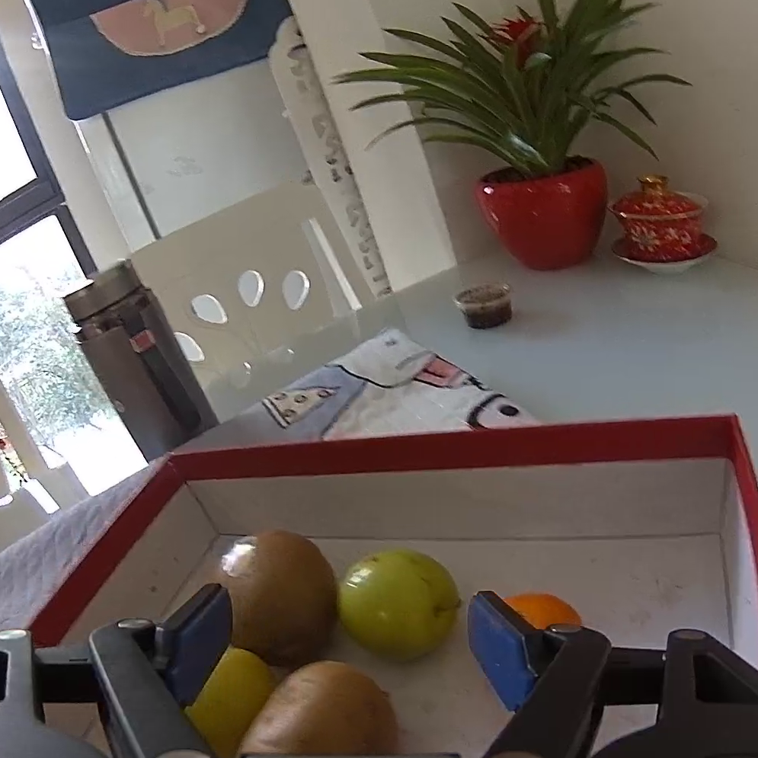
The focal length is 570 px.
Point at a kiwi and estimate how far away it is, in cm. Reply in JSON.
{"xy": [327, 708], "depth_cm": 17.6}
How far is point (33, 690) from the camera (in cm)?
6.7
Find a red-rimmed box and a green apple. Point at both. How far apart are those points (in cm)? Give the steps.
Red-rimmed box: pixel (640, 522), depth ≈ 23.3 cm
Green apple: pixel (398, 601), depth ≈ 21.5 cm
Offset across the image ≈ 11.5 cm
Depth offset = 23.3 - 21.5 = 1.8 cm
Total distance = √(offset across the image² + depth offset²) = √(11.5² + 1.8²) = 11.6 cm
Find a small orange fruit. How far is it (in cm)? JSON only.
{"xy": [542, 605], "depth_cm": 19.5}
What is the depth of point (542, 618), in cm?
18.8
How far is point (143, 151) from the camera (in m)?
0.964
